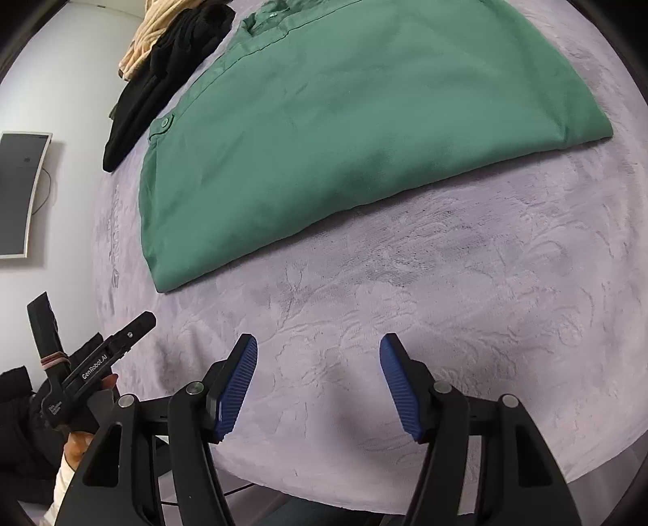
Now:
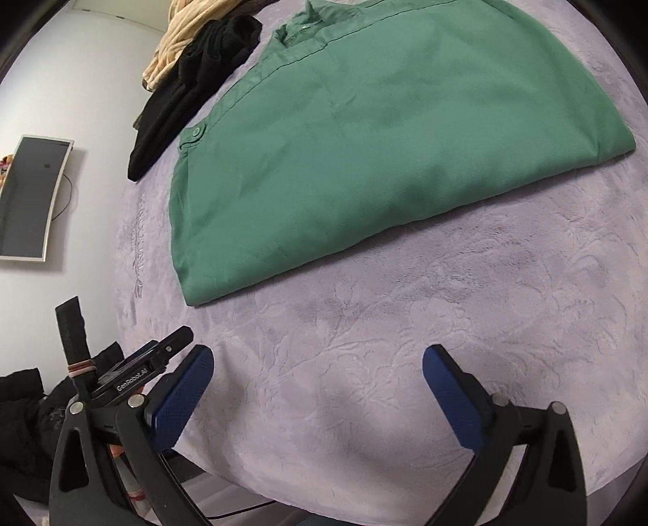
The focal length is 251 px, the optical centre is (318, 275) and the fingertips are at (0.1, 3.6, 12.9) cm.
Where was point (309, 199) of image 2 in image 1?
[258, 187]
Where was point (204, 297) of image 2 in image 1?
[171, 283]
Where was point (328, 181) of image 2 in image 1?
[275, 169]
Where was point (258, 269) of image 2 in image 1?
[216, 256]
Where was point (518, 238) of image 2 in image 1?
[469, 221]
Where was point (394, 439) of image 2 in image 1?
[345, 420]
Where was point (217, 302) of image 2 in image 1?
[184, 288]
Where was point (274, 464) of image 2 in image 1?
[241, 444]
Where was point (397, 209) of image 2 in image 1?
[339, 194]
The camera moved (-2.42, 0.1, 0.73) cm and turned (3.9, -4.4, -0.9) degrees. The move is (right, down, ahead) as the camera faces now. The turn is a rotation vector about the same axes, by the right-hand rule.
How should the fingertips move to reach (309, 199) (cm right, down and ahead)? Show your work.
In image 1: (258, 187)
Lens distortion: too large to triangulate
Estimated depth ~ 17.8 cm
Right of the camera ~ -0.6 cm
Down from the camera ~ -5.6 cm
From the fingertips = (right, down, depth) - fingertips = (-0.6, -5.6, 17.8) - (0.1, 3.6, 12.9) = (-0.7, -9.2, 4.9) cm
Between the fingers? no
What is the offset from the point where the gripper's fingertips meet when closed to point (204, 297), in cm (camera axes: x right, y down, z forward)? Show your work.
In image 1: (171, 283)
Lens distortion: too large to triangulate
Estimated depth ~ 27.7 cm
Right of the camera ~ -13.6 cm
Down from the camera ~ 2.6 cm
From the fingertips = (right, down, depth) - fingertips = (-13.6, 2.6, 27.7) - (0.1, 3.6, 12.9) = (-13.7, -1.0, 14.8) cm
Between the fingers? no
